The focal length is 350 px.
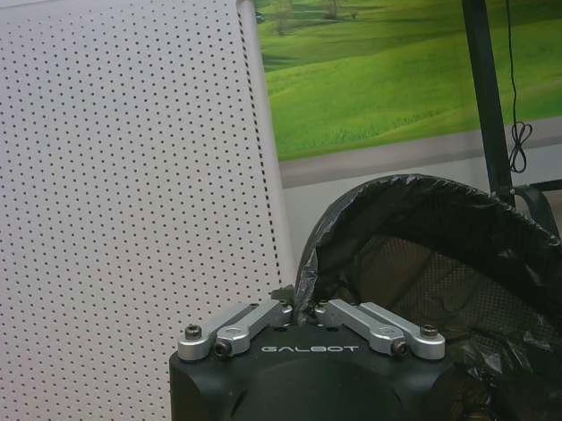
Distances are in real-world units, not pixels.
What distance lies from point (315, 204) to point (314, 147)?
0.177 meters

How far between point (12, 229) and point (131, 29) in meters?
0.389

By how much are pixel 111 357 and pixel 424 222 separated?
1.804 feet

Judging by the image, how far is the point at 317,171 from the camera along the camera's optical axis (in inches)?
43.59

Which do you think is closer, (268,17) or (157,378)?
(157,378)

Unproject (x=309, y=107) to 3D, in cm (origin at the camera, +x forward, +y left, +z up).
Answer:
(110.8, -8.9, 32.3)

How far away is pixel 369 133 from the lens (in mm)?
1106

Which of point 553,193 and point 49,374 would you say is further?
point 553,193

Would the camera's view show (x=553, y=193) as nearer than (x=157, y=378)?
No

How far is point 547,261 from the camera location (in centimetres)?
25.7

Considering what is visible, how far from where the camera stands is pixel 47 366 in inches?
22.79

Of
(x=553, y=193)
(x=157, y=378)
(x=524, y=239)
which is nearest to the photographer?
(x=524, y=239)

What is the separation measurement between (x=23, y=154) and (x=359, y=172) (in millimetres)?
854

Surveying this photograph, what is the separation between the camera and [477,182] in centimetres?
109.4

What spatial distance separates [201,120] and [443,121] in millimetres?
836

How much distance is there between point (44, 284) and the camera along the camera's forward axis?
0.582m

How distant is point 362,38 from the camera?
43.59 inches

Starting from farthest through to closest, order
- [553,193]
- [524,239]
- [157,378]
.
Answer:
[553,193] → [157,378] → [524,239]

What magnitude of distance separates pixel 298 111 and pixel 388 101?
0.936 ft

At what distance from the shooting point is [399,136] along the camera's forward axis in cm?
110.4

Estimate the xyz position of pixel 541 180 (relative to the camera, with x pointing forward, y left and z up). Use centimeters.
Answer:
(110.0, -82.2, 9.6)

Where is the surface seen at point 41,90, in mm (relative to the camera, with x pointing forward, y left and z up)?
(586, 401, 201)

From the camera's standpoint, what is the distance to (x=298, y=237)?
1098 millimetres
